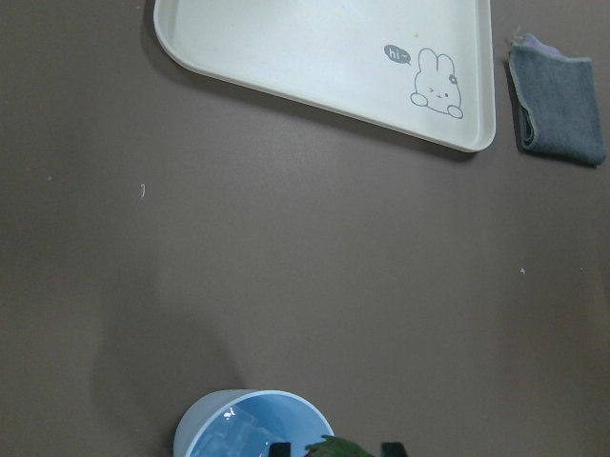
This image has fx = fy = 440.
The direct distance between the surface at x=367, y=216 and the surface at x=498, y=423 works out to 201 mm.
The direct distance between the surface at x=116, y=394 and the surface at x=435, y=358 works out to 230 mm.
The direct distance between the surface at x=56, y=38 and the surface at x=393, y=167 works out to 256 mm.
